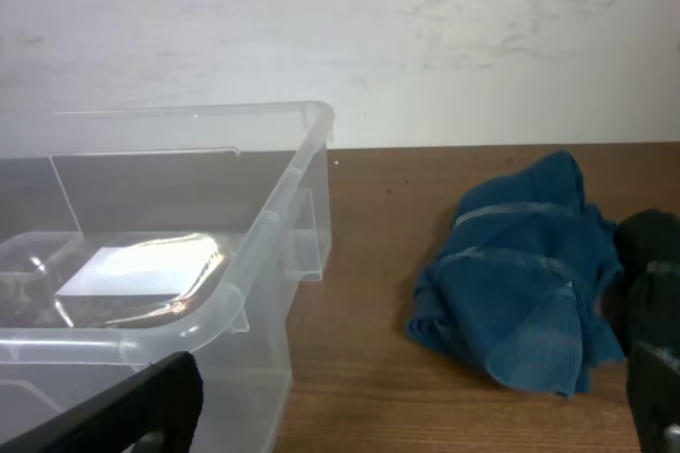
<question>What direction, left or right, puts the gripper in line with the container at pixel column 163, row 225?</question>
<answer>left</answer>
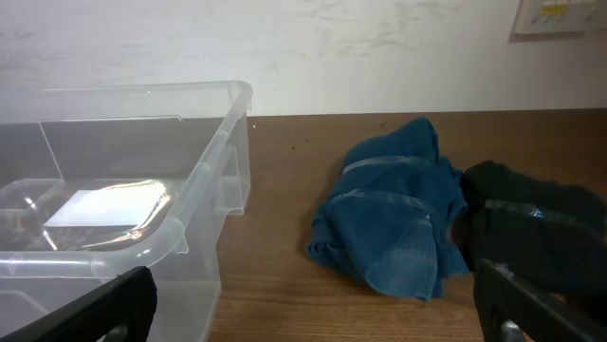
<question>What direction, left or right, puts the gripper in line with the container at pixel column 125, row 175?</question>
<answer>left</answer>
